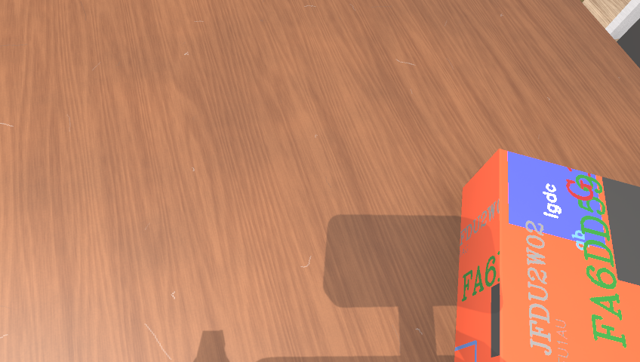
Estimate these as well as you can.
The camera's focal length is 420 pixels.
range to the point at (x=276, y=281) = 21 cm
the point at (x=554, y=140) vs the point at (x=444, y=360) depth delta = 8 cm
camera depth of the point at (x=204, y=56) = 27 cm
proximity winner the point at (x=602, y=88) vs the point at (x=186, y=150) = the point at (x=186, y=150)
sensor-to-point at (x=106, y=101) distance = 24 cm
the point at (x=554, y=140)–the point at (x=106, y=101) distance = 28 cm
